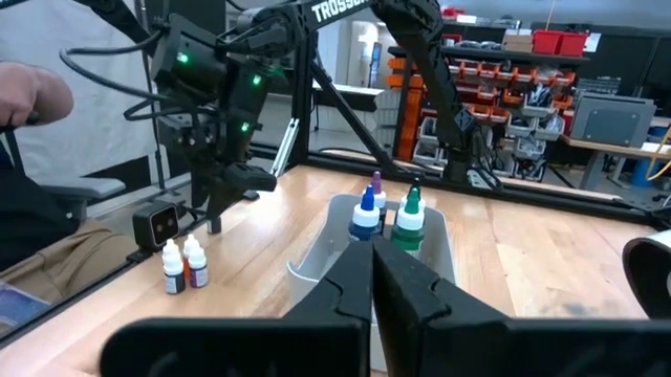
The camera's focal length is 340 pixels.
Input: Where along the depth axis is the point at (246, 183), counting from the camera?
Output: From where the picture was taken, the point at (246, 183) is about 39.5 cm away.
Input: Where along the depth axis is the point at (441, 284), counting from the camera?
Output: From where the picture was taken, the point at (441, 284) is about 7.2 cm away.
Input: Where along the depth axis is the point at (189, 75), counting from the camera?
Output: From where the picture was taken, the point at (189, 75) is about 36.7 cm away.
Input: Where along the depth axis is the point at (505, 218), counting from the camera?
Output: From where the picture was taken, the point at (505, 218) is about 60.6 cm away.
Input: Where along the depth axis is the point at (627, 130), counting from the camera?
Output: From where the picture was taken, the point at (627, 130) is about 184.1 cm away.
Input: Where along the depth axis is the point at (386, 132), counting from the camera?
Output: From where the picture was taken, the point at (386, 132) is about 267.4 cm away.
